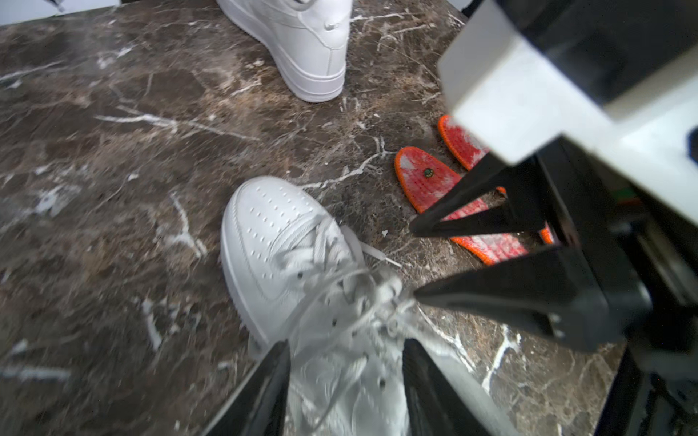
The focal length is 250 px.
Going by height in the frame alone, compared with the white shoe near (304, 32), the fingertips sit lower.
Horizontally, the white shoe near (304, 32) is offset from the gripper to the left.
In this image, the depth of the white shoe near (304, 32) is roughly 25.9 centimetres.
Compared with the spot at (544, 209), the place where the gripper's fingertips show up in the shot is lower.
